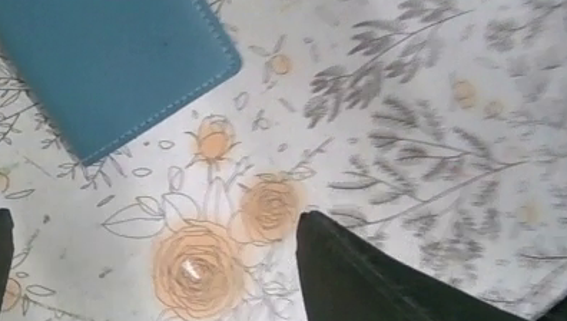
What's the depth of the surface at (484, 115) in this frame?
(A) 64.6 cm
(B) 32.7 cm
B
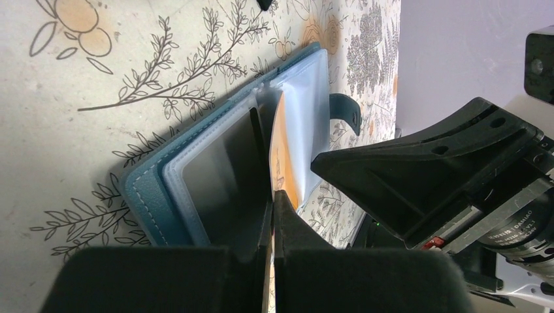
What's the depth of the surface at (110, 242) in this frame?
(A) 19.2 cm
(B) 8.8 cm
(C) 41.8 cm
B
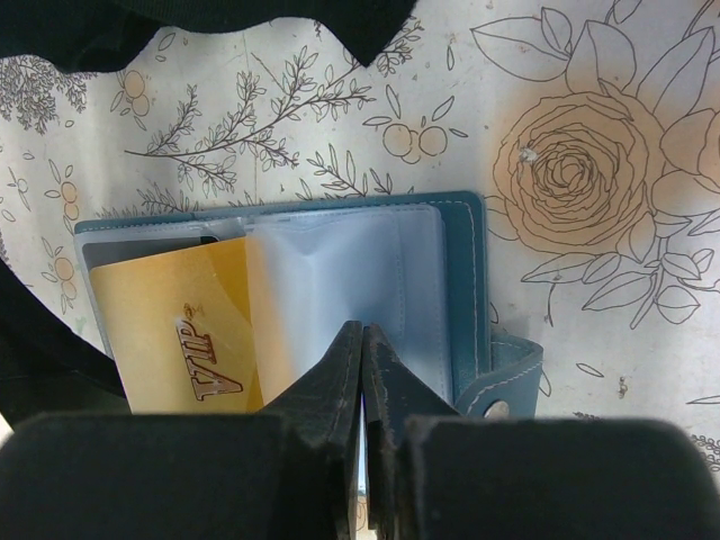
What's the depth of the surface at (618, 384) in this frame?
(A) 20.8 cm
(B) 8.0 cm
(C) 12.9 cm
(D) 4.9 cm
C
